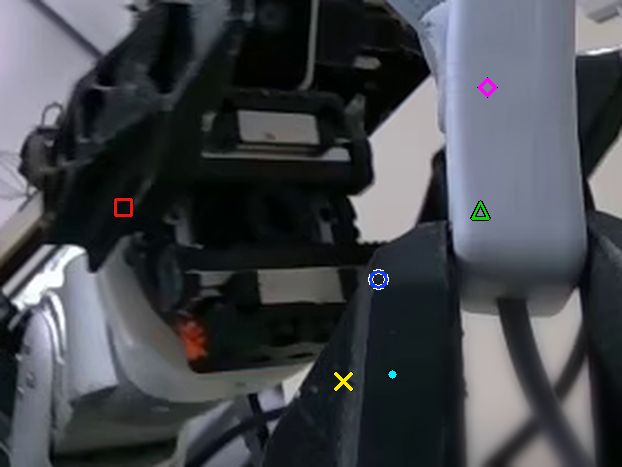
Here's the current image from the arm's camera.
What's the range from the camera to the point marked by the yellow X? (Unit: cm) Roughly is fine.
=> 7 cm
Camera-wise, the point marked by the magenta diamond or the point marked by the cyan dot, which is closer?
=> The point marked by the cyan dot
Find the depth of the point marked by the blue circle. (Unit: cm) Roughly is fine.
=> 8 cm
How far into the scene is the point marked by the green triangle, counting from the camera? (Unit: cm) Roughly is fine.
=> 9 cm
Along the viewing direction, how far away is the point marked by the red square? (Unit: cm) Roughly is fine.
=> 19 cm
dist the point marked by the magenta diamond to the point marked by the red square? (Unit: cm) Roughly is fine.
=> 11 cm
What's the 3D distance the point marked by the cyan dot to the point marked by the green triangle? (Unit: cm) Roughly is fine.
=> 3 cm
